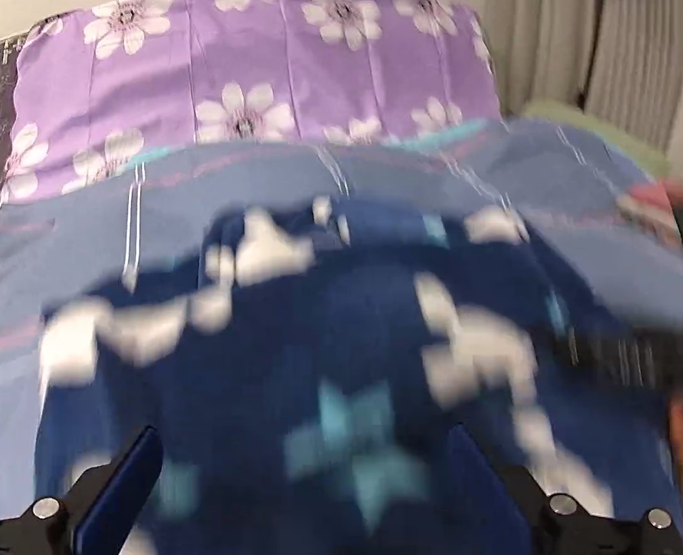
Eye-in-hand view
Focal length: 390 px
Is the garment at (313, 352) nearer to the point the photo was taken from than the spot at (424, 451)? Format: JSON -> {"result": false}
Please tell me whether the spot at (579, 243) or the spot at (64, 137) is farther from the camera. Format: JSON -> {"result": "spot at (64, 137)"}
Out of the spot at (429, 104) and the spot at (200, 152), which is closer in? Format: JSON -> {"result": "spot at (200, 152)"}
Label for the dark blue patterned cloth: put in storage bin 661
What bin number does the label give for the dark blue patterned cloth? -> The label says it goes in storage bin 661.
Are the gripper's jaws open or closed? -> Open
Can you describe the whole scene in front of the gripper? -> A dark blue cloth item with white and teal shapes lies on a bed with a blue-grey cover. Behind it is a purple fabric with white flowers, and there are curtain-like folds in the background. The gripper's two jaws show at the bottom, and the nearer part of the picture is blurry.
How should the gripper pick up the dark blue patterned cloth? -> Pinch a fold gently and lift slowly.
